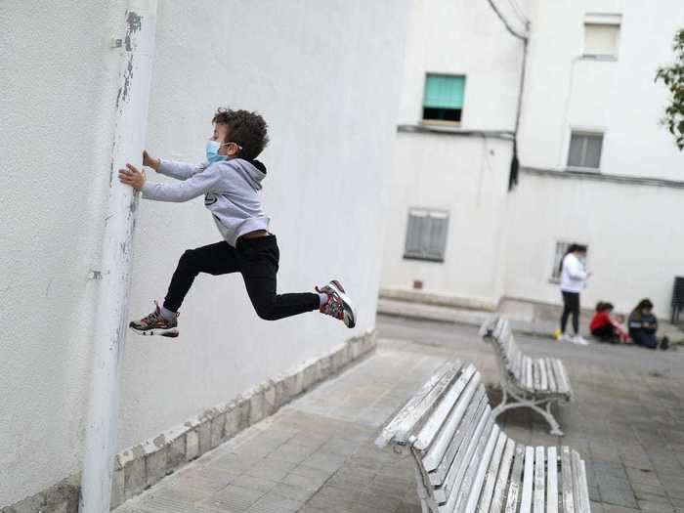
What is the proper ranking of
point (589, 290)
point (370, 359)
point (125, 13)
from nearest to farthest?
point (125, 13) → point (370, 359) → point (589, 290)

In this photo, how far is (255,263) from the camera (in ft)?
11.7

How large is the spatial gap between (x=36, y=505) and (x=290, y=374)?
3292mm

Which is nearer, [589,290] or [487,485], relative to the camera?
[487,485]

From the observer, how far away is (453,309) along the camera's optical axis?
17.3 m

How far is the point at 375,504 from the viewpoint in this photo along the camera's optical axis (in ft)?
14.4

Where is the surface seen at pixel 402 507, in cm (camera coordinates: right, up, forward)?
(35, -147, 438)

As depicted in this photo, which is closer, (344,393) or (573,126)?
(344,393)

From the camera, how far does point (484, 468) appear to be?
12.0 ft

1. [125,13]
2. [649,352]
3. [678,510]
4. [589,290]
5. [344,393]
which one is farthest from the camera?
[589,290]

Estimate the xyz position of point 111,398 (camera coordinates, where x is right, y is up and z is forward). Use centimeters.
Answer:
(-106, -66, 345)

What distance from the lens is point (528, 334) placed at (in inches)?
565

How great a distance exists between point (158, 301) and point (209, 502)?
3.77ft

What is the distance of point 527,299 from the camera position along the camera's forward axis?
2109cm

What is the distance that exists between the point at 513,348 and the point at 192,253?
4.41 m

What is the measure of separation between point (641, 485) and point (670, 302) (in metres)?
16.1

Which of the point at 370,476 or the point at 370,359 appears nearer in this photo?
the point at 370,476

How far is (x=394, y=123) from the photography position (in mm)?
9367

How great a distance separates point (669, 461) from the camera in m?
6.05

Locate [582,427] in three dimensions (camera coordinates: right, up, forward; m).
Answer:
(2.25, -1.60, 6.98)

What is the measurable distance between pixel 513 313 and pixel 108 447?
15.1 m

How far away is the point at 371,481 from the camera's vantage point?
480cm

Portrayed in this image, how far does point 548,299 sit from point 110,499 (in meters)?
18.5
